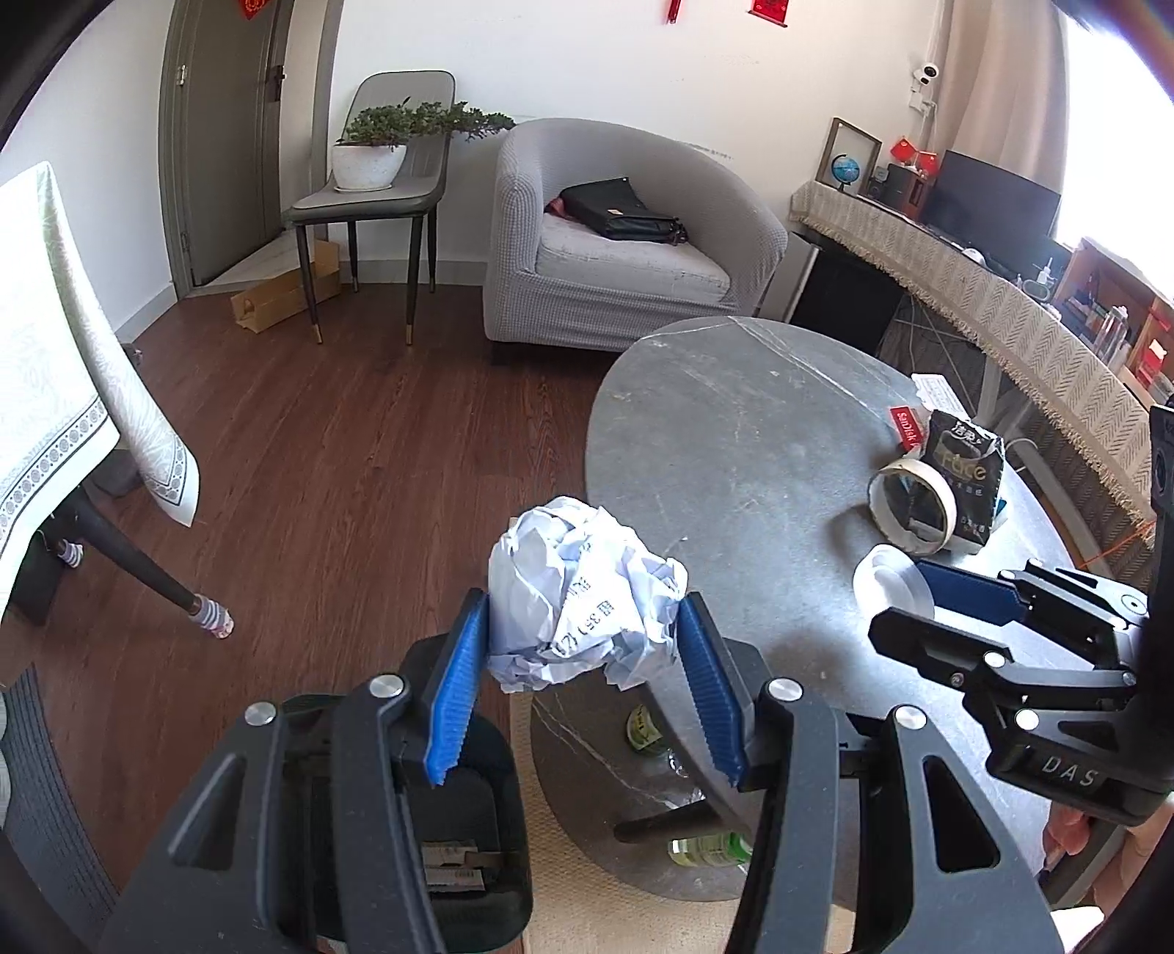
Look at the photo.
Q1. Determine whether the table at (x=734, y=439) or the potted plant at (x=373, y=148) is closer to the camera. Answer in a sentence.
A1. From the camera's viewpoint, the closer of the table at (x=734, y=439) and the potted plant at (x=373, y=148) is the table.

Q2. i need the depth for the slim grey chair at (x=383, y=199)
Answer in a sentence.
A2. From the viewpoint of this photo, the slim grey chair at (x=383, y=199) is 90 cm away.

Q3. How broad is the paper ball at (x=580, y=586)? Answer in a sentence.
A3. The breadth of the paper ball at (x=580, y=586) is about 5 cm.

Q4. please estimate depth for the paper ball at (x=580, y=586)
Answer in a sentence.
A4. From the viewpoint of this photo, the paper ball at (x=580, y=586) is 10 cm away.

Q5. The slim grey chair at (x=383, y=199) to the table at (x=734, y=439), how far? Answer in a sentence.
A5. distance from the slim grey chair at (x=383, y=199) to the table at (x=734, y=439) is roughly 113 cm

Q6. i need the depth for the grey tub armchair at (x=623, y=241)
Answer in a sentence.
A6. The grey tub armchair at (x=623, y=241) lies at roughly 103 cm from the camera.

